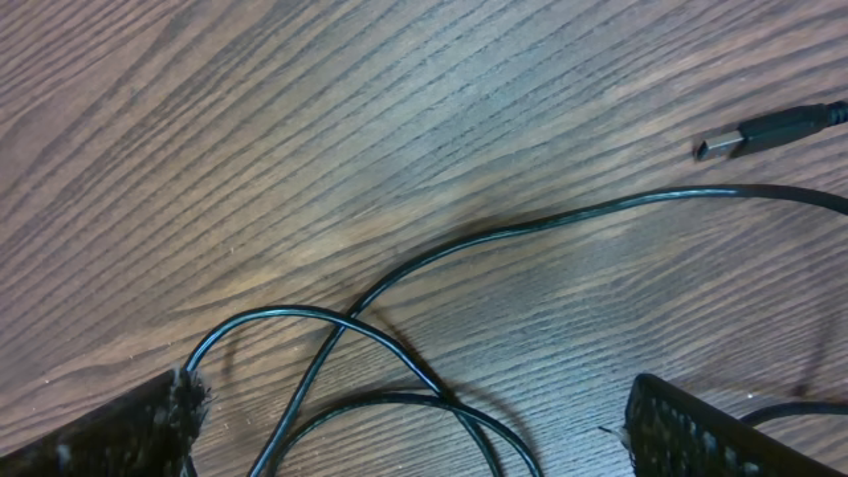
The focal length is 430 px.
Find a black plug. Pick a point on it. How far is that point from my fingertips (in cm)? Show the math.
Where the fingertips would meet: pixel (419, 394), depth ≈ 9.5 cm
Black plug: pixel (770, 131), depth ≈ 16.2 cm
Forward = object depth - fingertip depth = 16.2 - 9.5 = 6.7 cm
Right of the fingertips ≈ 13.4 cm
Down from the fingertips ≈ -7.5 cm
Distance = √(forward² + right² + down²) = √(6.7² + 13.4² + (-7.5)²) = 16.8 cm
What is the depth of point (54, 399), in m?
0.231
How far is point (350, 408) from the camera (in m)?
0.206
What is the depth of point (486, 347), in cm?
19.4
